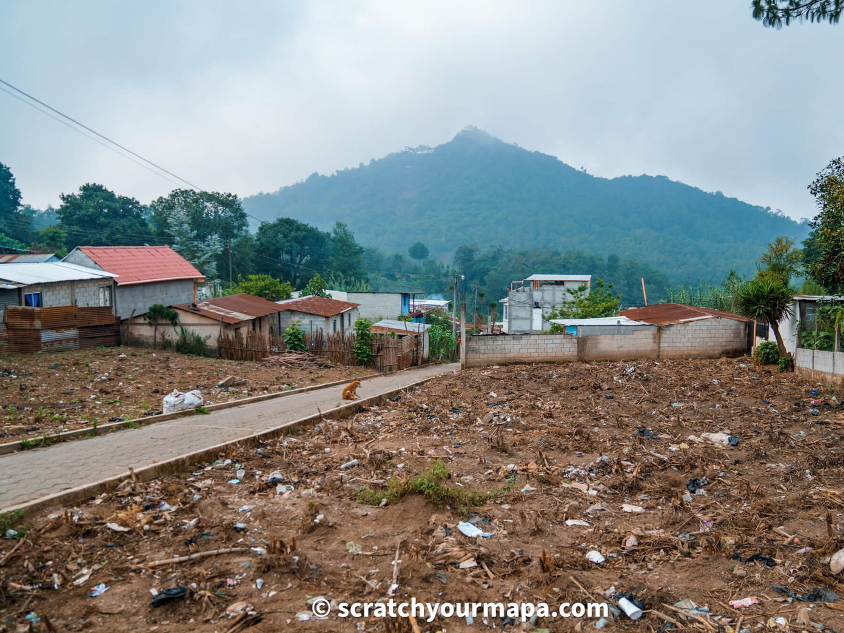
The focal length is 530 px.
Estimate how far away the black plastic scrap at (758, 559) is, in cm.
448.0
